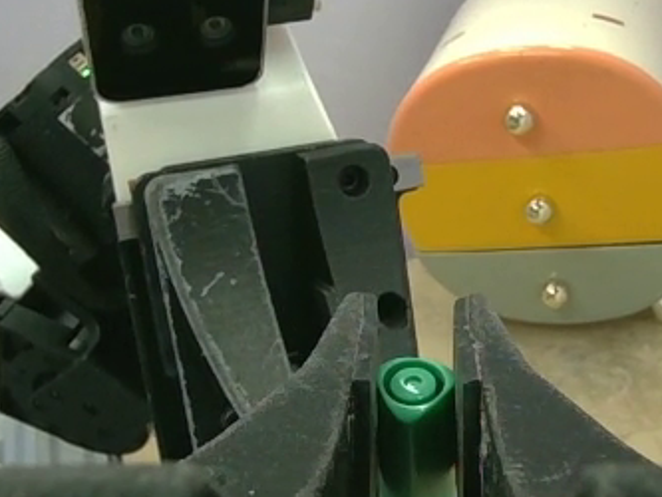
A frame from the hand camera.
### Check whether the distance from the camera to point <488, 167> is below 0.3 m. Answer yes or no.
No.

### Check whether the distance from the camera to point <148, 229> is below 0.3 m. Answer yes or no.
Yes.

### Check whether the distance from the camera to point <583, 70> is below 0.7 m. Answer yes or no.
Yes.

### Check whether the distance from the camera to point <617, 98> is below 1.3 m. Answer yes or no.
Yes.

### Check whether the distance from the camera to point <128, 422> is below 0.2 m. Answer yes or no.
No.

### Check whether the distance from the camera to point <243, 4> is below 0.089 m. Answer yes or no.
No.

